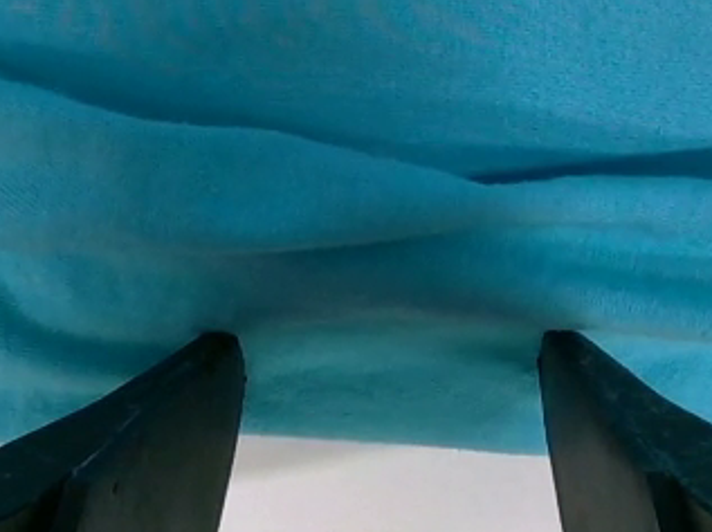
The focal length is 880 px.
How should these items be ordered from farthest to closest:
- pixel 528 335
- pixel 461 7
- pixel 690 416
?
pixel 528 335 > pixel 461 7 > pixel 690 416

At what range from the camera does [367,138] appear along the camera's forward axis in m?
0.129

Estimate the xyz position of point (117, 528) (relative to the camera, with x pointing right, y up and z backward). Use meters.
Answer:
(-0.025, -0.028, -0.096)

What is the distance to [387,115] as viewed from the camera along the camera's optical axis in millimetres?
128

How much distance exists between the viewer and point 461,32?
12.1 cm

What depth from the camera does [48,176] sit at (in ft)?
0.402

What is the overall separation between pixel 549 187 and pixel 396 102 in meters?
0.027

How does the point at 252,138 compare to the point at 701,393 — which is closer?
the point at 252,138

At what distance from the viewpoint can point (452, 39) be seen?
0.121 metres

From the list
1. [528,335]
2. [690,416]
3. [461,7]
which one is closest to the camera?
[690,416]

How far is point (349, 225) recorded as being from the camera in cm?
12.7

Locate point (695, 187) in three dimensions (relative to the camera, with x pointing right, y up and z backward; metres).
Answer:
(0.053, 0.012, -0.134)

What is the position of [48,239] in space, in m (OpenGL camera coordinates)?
(-0.044, 0.004, -0.130)

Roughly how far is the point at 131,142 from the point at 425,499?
102 millimetres

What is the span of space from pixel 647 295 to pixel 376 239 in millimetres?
49

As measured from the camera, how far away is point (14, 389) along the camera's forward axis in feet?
0.487

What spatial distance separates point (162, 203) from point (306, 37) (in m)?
0.031

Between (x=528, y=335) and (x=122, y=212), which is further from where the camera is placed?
(x=528, y=335)

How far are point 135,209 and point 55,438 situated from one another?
39 millimetres

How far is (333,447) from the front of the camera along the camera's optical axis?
0.172 metres

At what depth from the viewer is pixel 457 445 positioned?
0.569ft

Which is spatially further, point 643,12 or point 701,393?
point 701,393

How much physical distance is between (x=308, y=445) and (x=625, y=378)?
2.96 inches
